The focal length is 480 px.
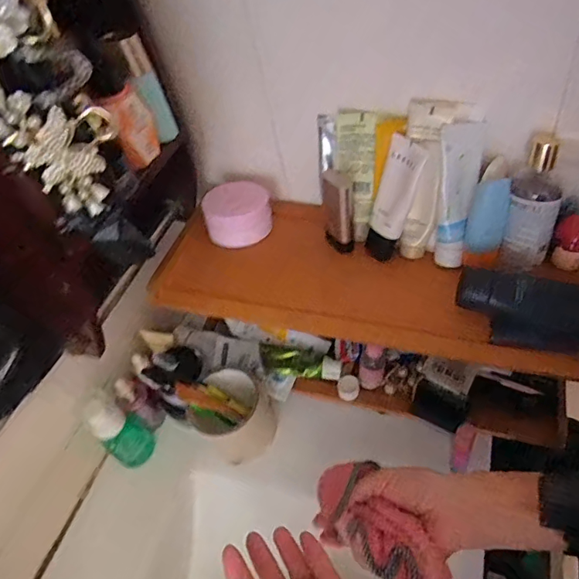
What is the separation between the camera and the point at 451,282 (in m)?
0.51

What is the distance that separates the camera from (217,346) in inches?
25.21

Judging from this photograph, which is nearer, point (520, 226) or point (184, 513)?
point (520, 226)

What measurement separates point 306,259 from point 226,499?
313 mm

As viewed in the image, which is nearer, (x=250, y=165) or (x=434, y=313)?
(x=434, y=313)

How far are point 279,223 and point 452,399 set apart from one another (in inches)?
12.10

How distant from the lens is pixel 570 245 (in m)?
0.48

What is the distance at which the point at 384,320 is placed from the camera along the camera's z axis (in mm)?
493

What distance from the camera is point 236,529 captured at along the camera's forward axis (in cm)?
60.6

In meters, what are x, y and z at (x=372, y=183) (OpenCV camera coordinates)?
(0.095, -0.119, 0.522)

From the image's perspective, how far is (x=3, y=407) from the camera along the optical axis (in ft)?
1.52

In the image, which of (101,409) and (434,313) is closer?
(434,313)

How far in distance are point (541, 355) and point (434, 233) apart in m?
0.17

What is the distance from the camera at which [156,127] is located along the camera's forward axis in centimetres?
48.3

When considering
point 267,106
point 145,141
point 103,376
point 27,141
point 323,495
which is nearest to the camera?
point 27,141

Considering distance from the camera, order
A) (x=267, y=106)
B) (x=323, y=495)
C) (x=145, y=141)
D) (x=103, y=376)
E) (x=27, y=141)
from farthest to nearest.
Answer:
(x=103, y=376), (x=267, y=106), (x=145, y=141), (x=323, y=495), (x=27, y=141)

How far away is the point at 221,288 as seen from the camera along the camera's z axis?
55.8cm

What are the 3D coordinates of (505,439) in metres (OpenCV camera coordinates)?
(0.260, 0.180, 0.555)

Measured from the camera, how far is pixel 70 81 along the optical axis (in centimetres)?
30.8

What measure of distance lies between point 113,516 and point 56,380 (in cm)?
17.3

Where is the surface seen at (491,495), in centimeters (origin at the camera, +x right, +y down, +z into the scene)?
(16.5, 16.7, 37.8)

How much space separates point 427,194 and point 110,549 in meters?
0.54

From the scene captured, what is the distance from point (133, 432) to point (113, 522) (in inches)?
4.00
